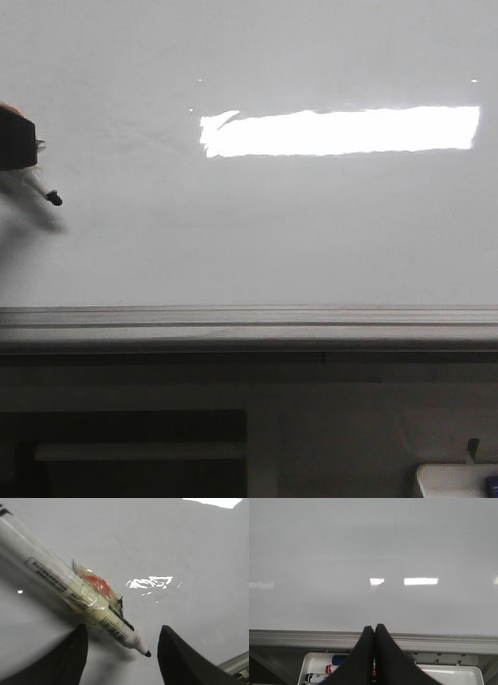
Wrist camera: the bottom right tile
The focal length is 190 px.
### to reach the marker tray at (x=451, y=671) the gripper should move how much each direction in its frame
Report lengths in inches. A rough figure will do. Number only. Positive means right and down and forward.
5, 8, 7

